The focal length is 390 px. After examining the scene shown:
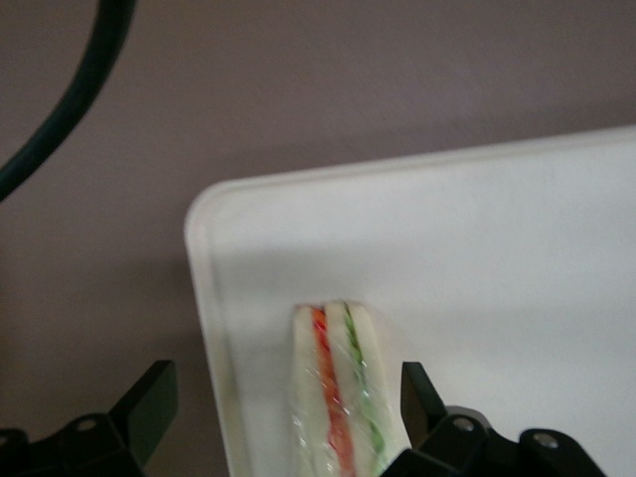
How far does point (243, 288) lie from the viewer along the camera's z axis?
0.26m

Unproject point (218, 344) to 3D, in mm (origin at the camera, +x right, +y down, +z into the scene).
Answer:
(-72, 70, 268)

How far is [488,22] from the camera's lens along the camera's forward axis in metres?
0.23

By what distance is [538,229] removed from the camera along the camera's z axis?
24.4cm

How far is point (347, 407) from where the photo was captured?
0.20 metres

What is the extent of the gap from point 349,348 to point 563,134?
0.604ft

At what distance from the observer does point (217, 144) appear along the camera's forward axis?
0.25 meters

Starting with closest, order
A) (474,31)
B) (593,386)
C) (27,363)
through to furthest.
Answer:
(474,31), (593,386), (27,363)

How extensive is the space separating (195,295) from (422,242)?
15.8 cm

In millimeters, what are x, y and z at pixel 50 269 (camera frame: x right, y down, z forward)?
(-192, 19, 272)

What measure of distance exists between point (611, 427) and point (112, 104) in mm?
397

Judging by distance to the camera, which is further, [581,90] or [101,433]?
[581,90]

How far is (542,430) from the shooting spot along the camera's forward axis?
10.1 cm

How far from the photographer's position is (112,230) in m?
0.26

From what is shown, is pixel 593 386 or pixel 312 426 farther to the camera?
pixel 593 386

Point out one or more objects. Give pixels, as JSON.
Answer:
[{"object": "small clear-wrapped sandwich wedge", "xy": [338, 397]}]

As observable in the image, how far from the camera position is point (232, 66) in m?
0.24

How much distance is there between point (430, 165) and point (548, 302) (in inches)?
4.67
